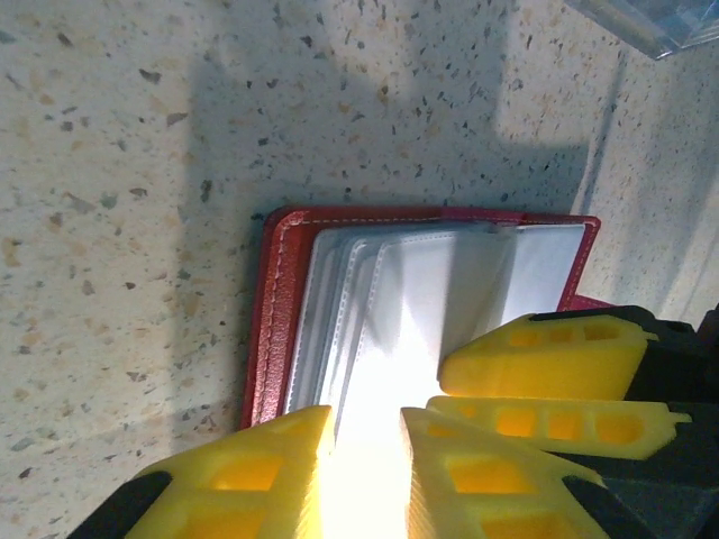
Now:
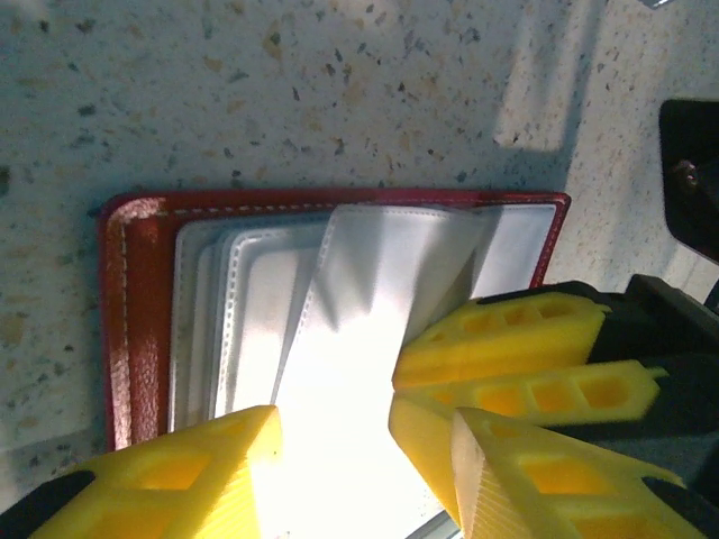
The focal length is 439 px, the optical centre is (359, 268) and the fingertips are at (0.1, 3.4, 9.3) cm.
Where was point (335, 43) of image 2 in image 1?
[423, 92]
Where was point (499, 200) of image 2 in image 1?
[540, 221]
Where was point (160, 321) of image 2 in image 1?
[294, 307]
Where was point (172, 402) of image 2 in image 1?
[292, 376]
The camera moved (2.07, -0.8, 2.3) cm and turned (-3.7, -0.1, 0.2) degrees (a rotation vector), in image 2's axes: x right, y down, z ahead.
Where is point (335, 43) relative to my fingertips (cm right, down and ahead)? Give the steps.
In image 1: (423, 92)
Lens distortion: small
Corrected for the turn = (423, 92) rotated by (3.7, 0.1, -0.2) degrees = (425, 58)
Parallax in x = 425 - 335 = 90 px
Pixels from centre = 425 - 359 = 66 px
Depth = (focal length × move right - pixels from centre × move ahead) / parallax = (439 × 2.07 - 66 × 2.3) / 90 = (908.73 - 151.8) / 90 = 756.93 / 90 = 8.4 cm
Right of the camera = (x - centre x) × depth / focal length = (335 - 359) × 8.4 / 439 = -0.5 cm
Down from the camera = (y - centre y) × depth / focal length = (43 - 268) × 8.4 / 439 = -4.3 cm
Offset = (right, down, depth) - fingertips = (-0.5, -4.3, 8.4) - (0.1, 3.4, 9.3) = (-0.6, -7.7, -0.9) cm
Between the fingers? no
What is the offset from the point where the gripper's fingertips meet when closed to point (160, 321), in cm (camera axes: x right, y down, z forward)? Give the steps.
In image 1: (294, 307)
Lens distortion: small
Corrected for the turn = (294, 307) rotated by (3.7, 0.1, -0.2) degrees = (295, 279)
Parallax in x = 295 - 160 = 135 px
Pixels from centre = 295 - 359 = -64 px
Depth = (focal length × move right - pixels from centre × move ahead) / parallax = (439 × 2.07 - (-64) × 2.3) / 135 = (908.73 - (-147.2)) / 135 = 1055.93 / 135 = 7.8 cm
Right of the camera = (x - centre x) × depth / focal length = (160 - 359) × 7.8 / 439 = -3.5 cm
Down from the camera = (y - centre y) × depth / focal length = (321 - 268) × 7.8 / 439 = 0.9 cm
Offset = (right, down, depth) - fingertips = (-3.5, 0.9, 7.8) - (0.1, 3.4, 9.3) = (-3.6, -2.5, -1.5) cm
Between the fingers? no
